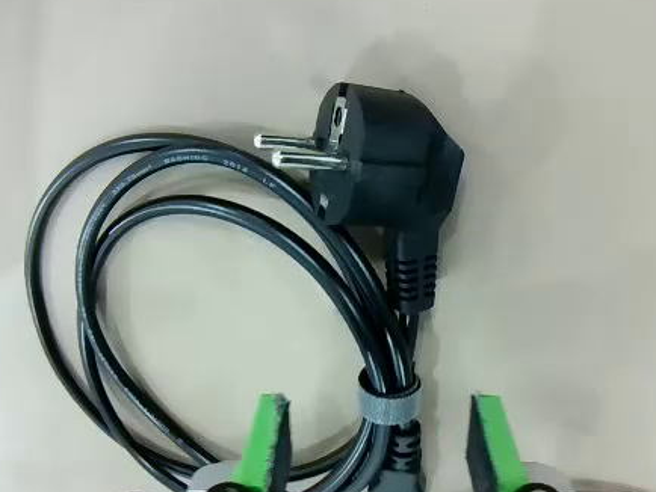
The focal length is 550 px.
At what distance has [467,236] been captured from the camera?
0.532 ft

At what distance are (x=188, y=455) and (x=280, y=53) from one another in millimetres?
181

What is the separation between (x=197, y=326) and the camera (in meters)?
0.21

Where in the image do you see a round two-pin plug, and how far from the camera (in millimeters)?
(386, 169), 128 millimeters

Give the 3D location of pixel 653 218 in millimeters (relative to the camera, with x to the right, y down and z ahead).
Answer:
(96, -9, 142)

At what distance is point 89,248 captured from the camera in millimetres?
195

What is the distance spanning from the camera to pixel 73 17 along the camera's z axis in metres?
0.17

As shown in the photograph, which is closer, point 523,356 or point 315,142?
point 315,142

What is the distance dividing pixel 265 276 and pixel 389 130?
0.08 metres

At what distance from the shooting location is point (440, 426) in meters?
0.19

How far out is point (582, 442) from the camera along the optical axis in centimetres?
17.6

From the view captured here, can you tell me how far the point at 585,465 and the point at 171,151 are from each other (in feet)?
0.61

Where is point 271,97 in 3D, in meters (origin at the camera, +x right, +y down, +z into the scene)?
(-0.018, -0.046, 0.164)

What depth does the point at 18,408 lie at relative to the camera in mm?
272

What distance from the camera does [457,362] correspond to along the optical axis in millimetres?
179

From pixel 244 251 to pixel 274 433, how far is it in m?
0.08

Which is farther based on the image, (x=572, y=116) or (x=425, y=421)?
(x=425, y=421)

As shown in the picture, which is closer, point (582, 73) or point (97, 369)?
point (582, 73)
